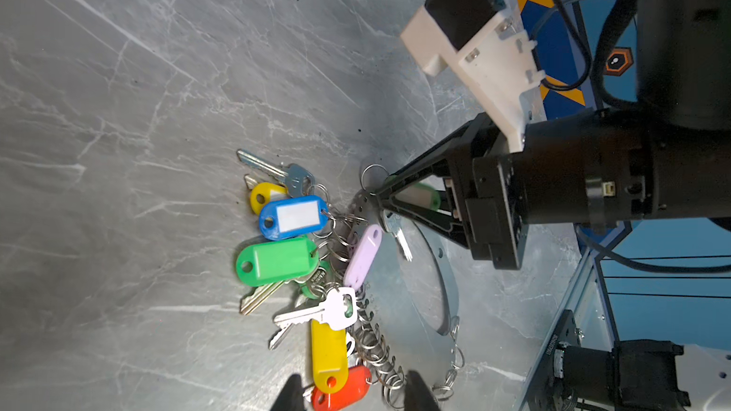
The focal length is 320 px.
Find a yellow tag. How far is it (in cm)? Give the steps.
Position in the image: (267, 192)
Opposite edges: (250, 204), (282, 186)
Size in the image = √((282 − 250)² + (204 − 186)²) = 37 px
Physical size ≈ 2.2 cm
Distance = focal length × physical size / size in the image = 320 × 2.2 / 37 = 19.0 cm
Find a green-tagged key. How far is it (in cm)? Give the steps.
Position in the image: (277, 261)
Opposite edges: (235, 269), (316, 253)
Size in the image = √((316 − 235)² + (269 − 253)²) = 83 px
Physical size ≈ 4.7 cm
Distance = focal length × physical size / size in the image = 320 × 4.7 / 83 = 18.1 cm
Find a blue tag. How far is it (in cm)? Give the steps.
Position in the image: (298, 216)
Opposite edges: (259, 223), (327, 211)
Size in the image = √((327 − 259)² + (223 − 211)²) = 69 px
Physical size ≈ 4.4 cm
Distance = focal length × physical size / size in the image = 320 × 4.4 / 69 = 20.4 cm
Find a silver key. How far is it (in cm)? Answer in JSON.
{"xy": [292, 174], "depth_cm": 20.9}
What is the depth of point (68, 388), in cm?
12.8
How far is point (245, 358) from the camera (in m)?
0.175
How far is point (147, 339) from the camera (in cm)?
14.7
